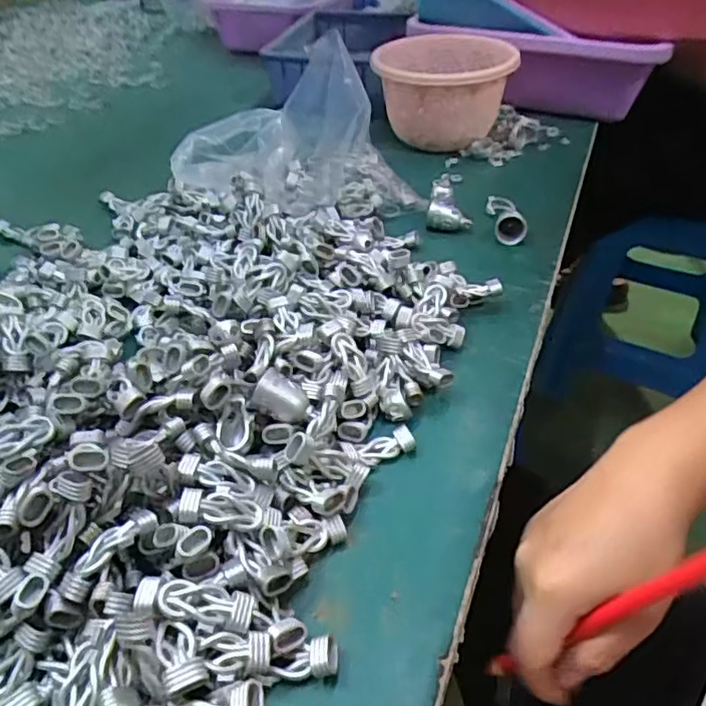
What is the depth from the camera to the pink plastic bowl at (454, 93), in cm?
66.3
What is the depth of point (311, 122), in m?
0.490
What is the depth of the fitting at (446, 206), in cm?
53.6
